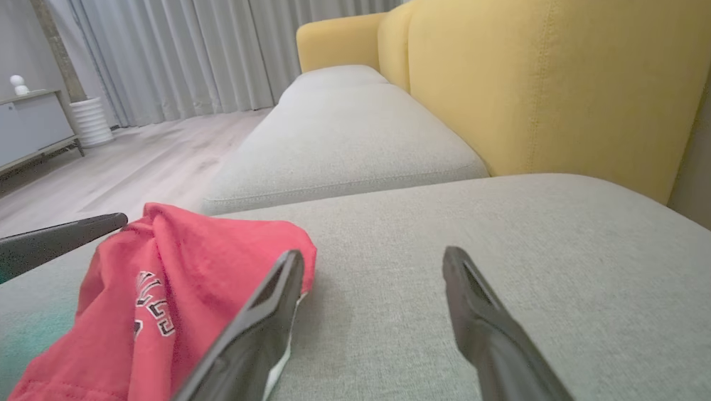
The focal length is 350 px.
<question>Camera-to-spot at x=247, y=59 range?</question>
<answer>Looks like 3.63 metres.</answer>
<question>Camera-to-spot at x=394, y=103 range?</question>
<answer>Looks like 1.10 metres.</answer>
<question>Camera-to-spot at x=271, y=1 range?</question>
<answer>Looks like 3.46 metres.</answer>
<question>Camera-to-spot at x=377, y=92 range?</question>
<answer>Looks like 1.33 metres.</answer>
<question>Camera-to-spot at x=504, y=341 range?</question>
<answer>Looks like 0.07 metres.</answer>
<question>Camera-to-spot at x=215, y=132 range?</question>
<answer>Looks like 2.93 metres.</answer>
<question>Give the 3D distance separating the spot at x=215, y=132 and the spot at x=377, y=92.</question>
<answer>~2.02 metres</answer>
